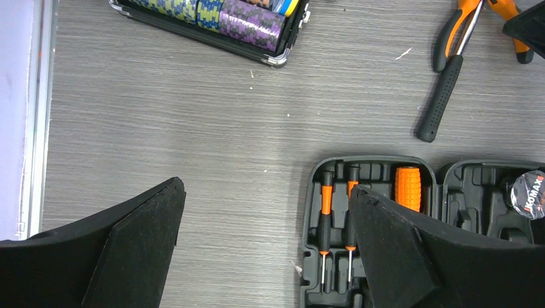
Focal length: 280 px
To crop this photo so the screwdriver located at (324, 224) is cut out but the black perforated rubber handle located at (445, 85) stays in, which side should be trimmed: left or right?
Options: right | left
left
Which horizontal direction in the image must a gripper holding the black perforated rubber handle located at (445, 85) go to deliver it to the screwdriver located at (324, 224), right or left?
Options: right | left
left
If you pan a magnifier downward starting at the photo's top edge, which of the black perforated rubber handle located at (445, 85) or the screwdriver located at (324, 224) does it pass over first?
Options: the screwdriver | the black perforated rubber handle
the black perforated rubber handle
